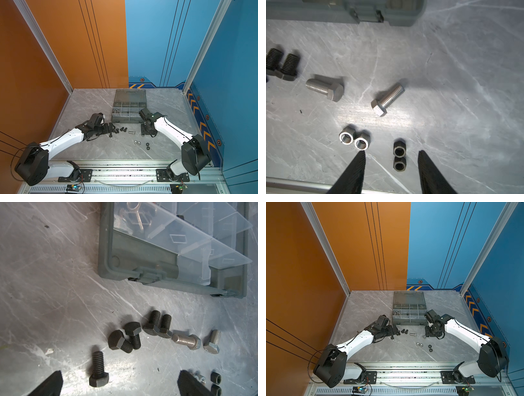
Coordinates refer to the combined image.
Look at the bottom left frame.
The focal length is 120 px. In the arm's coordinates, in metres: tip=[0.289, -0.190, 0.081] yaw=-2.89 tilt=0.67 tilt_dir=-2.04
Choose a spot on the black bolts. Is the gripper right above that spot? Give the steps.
Black bolts: pixel (98, 371)
Spot straight below the gripper: (97, 354)
Error right in the image ≈ 0.001 m
Error up in the image ≈ -0.017 m
Image right, in the arm's axes = (cos(yaw), sin(yaw)) = (cos(-2.89), sin(-2.89)) = (-0.969, -0.249)
Image up, in the arm's axes = (-sin(yaw), cos(yaw)) = (0.249, -0.969)
Move = error right × image right + error up × image up = 0.001 × (-0.969, -0.249) + (-0.017) × (0.249, -0.969) = (-0.005, 0.016) m
New position = tip + move = (0.289, -0.190) + (-0.005, 0.016) = (0.284, -0.174) m
Length of the move = √((-0.005)² + 0.016²) = 0.017 m
Lined up (within 0.02 m)? 0.017 < 0.02, so yes
